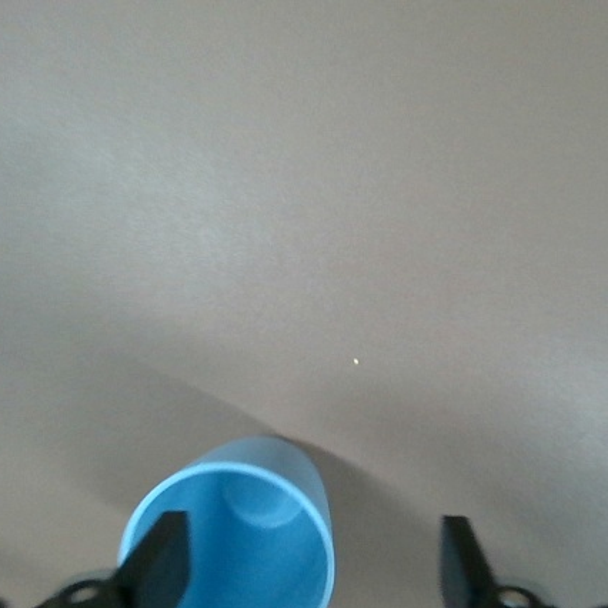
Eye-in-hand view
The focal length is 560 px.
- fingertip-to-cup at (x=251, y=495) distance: 15.1 cm.
